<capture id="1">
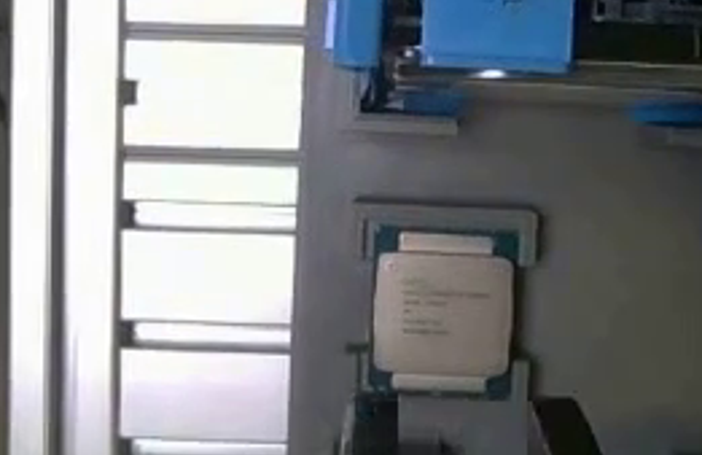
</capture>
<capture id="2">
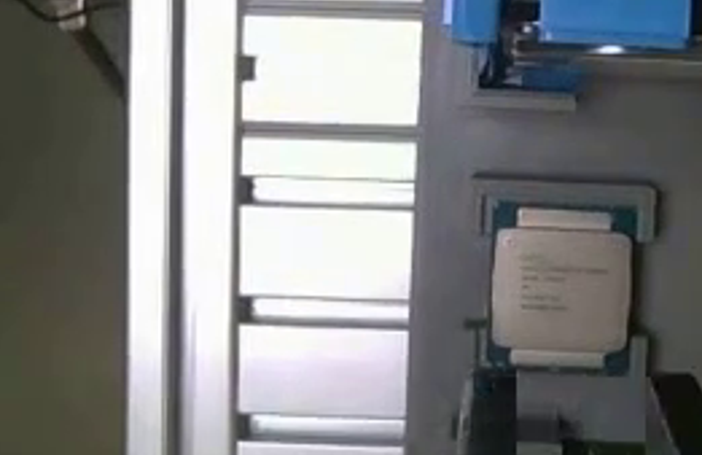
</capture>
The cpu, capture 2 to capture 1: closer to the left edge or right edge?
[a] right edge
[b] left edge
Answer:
[b] left edge
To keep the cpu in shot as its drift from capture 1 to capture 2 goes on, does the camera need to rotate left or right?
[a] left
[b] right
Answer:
[b] right
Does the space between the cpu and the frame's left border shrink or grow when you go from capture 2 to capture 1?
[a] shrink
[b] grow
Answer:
[a] shrink
